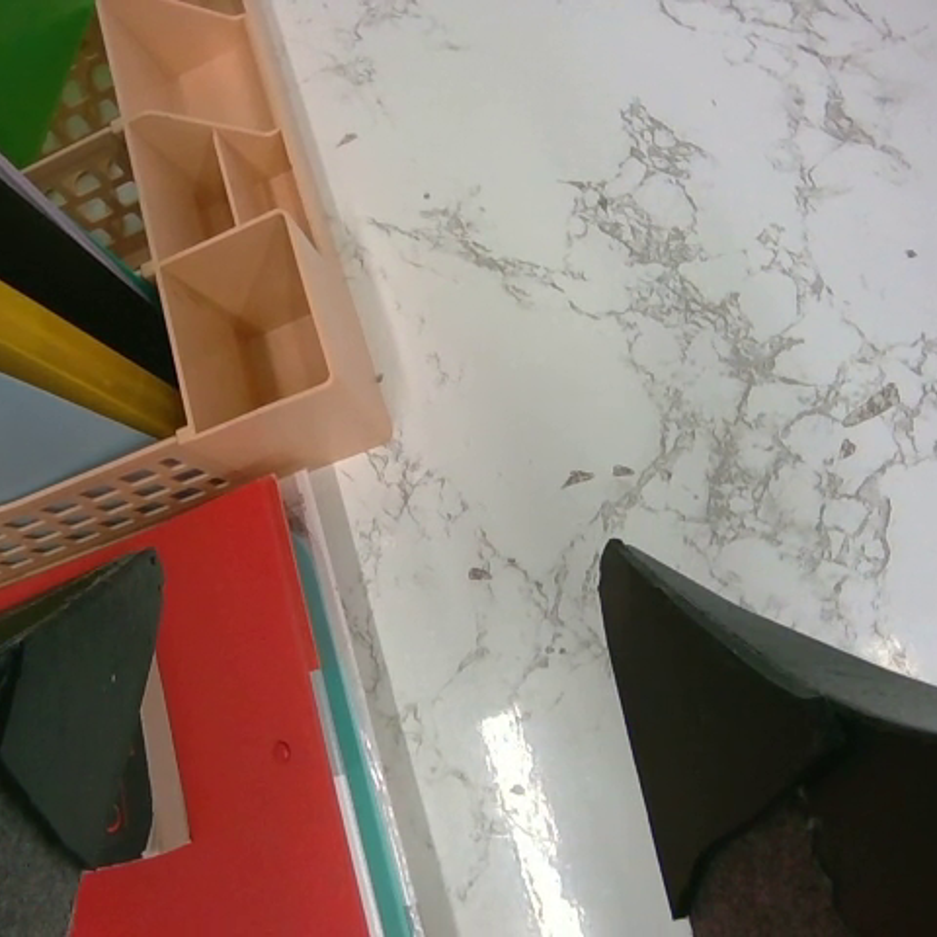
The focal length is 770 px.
the bare marble offset left or right of the jaws = right: 5 inches
L/R of the red plastic folder w.r.t. gripper = left
claw tip to the peach desk organiser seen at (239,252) distance = 9 inches
the bare marble distance along gripper axis = 9 inches
